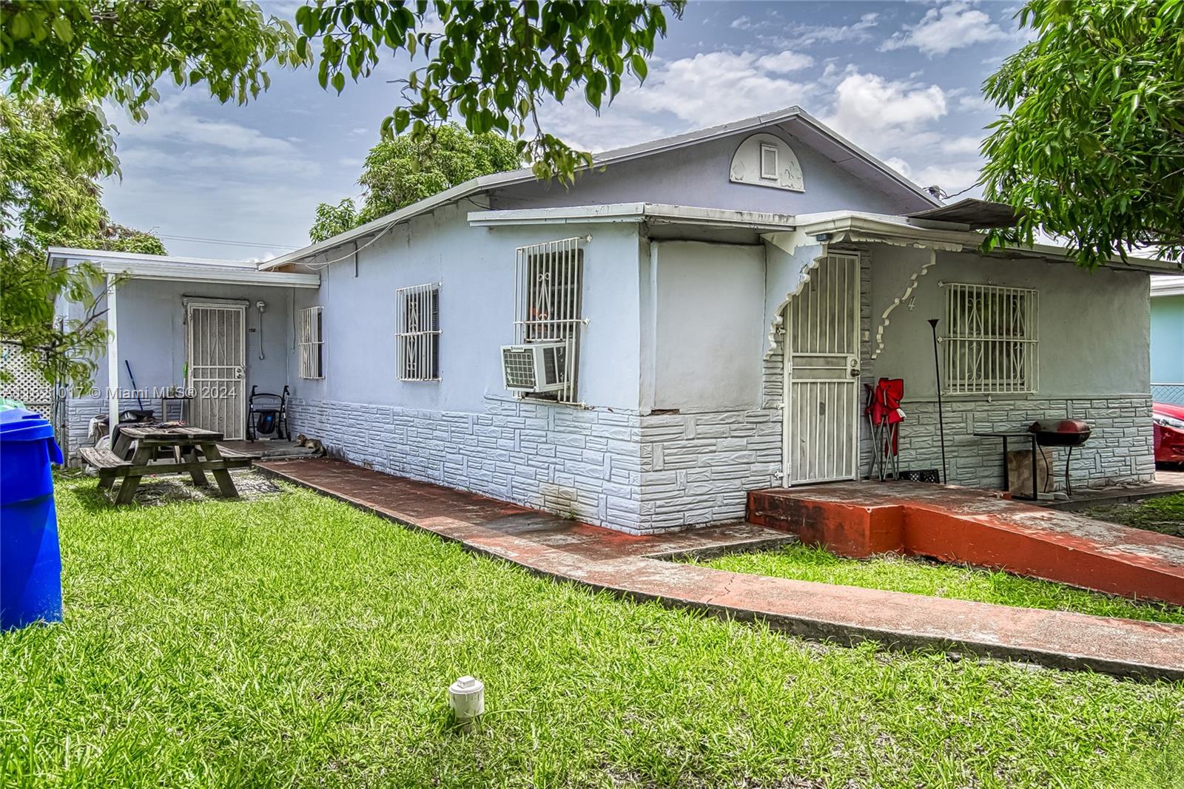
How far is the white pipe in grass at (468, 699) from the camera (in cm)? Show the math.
Endpoints: (466, 675), (466, 723)
Real span ~ 19.0 cm
Span in pixels = 723 - 675 = 48 px
Focal length ~ 790 px
Distance from the camera = focal length * real span / span in pixels = 790 * 19.0 / 48 = 312.7 cm
